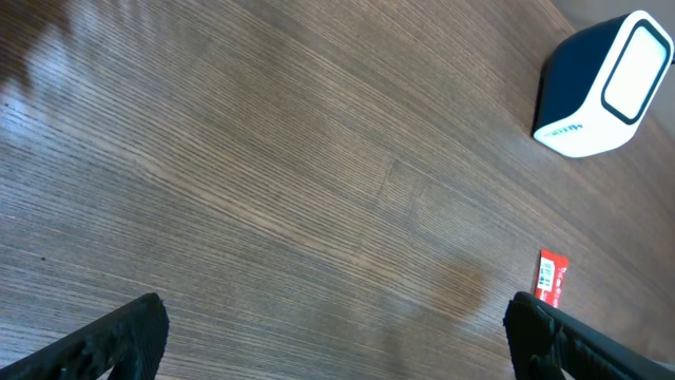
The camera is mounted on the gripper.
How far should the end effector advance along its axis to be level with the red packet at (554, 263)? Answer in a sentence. For the fingertips to be even with the red packet at (554, 263), the arm must advance 0.237 meters.
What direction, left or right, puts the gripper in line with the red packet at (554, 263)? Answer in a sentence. From the hand's current position, the red packet at (554, 263) is to the right.
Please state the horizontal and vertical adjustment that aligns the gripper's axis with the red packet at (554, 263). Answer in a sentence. The alignment correction needed for the red packet at (554, 263) in the end effector's frame is 0.243 meters to the right and 0.168 meters down.
